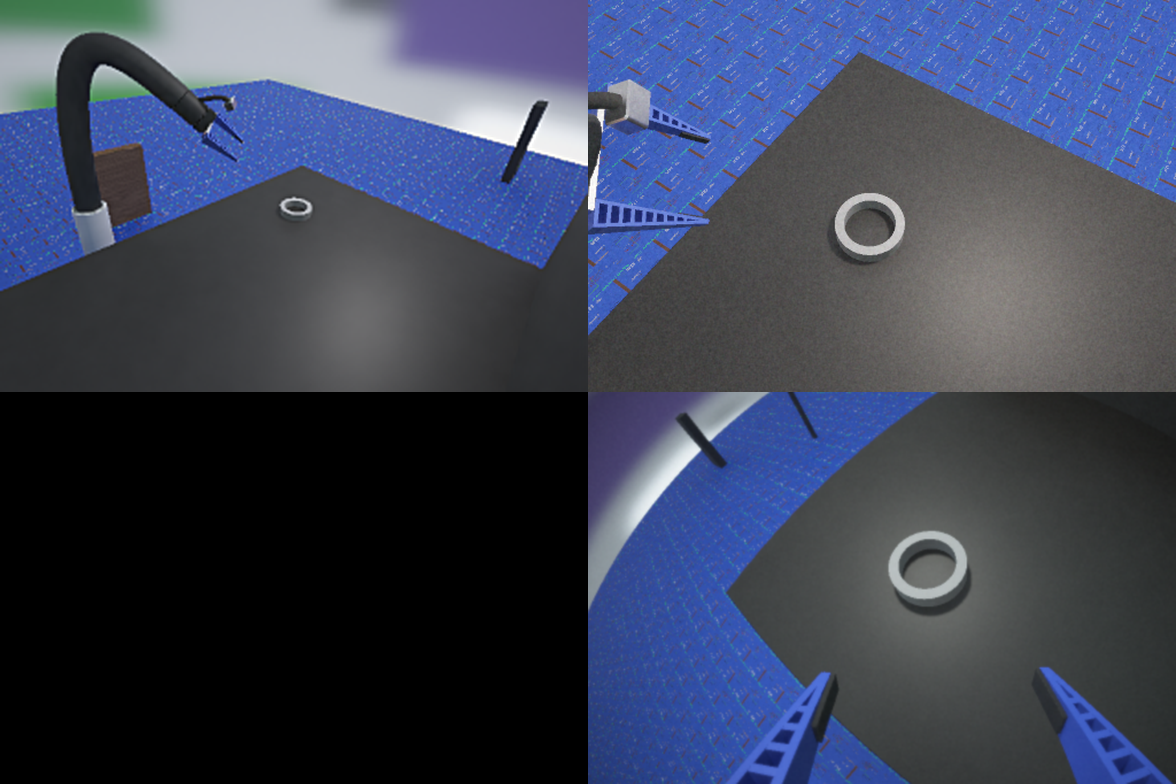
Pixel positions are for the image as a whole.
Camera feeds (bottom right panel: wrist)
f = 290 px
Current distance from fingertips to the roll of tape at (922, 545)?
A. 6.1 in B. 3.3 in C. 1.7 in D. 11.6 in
D
